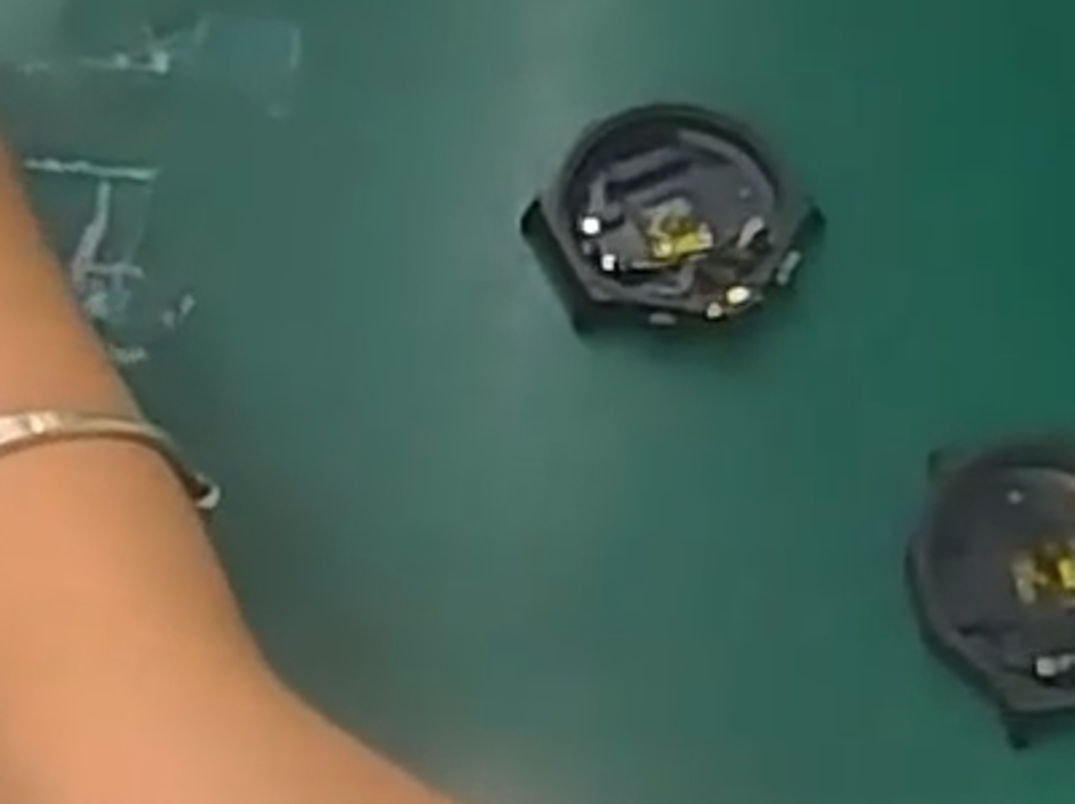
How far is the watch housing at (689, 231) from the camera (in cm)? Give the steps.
Edges: (519, 225), (820, 224)
Physical span: about 6.0 cm
Apparent span = sqrt((820 - 519)^2 + (225 - 224)^2) = 301 px
Focal length: about 1760 px
Distance = focal length * physical span / apparent span = 1760 * 6.0 / 301 = 35.1 cm
